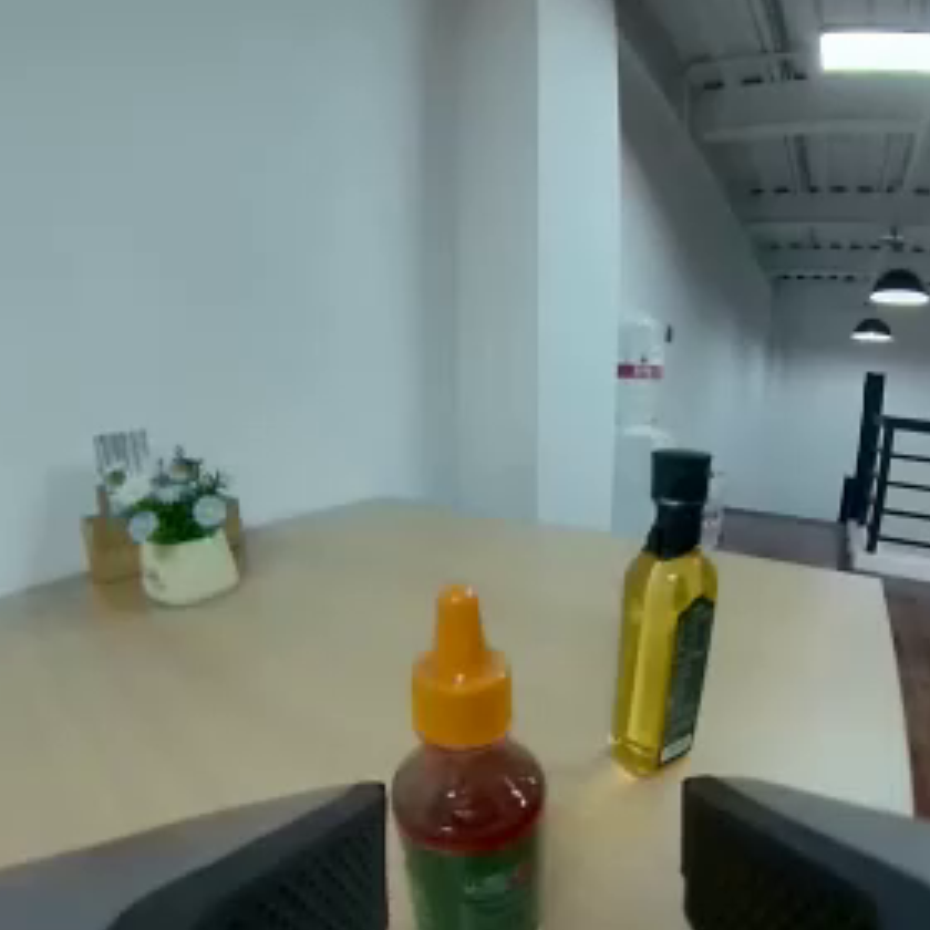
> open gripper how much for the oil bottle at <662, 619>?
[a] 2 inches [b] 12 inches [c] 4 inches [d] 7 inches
a
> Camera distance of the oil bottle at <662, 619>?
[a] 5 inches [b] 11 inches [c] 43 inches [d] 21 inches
b
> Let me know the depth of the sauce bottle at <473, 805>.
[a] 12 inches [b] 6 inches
b
